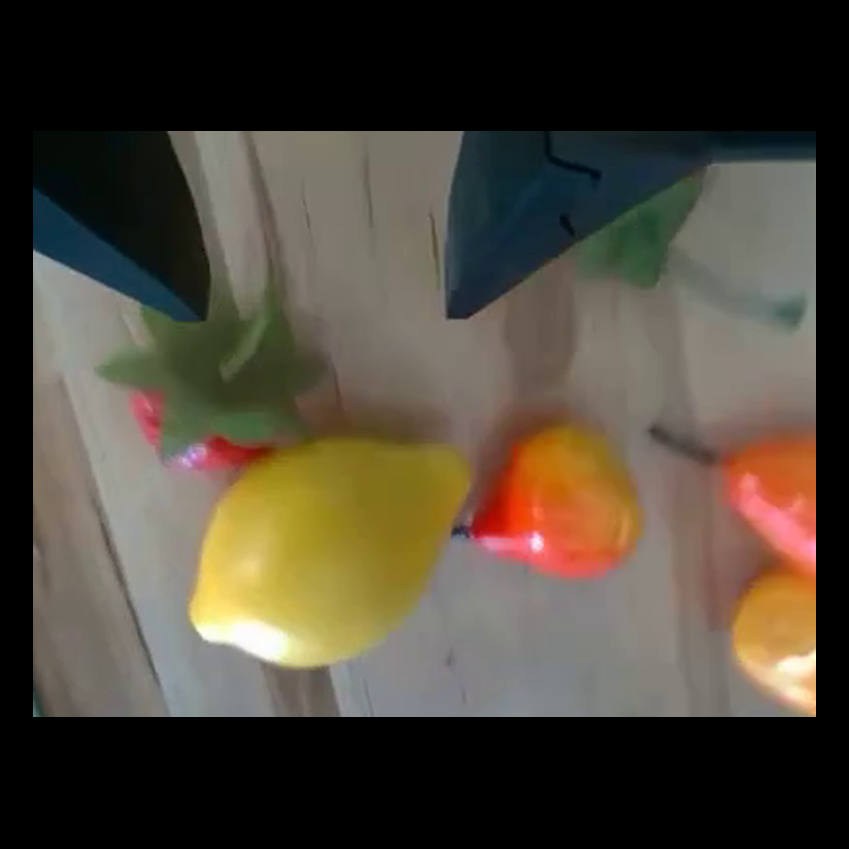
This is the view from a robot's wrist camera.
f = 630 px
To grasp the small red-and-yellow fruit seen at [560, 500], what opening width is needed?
approx. 0.030 m
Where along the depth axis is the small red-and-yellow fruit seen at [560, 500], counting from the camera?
approx. 0.123 m
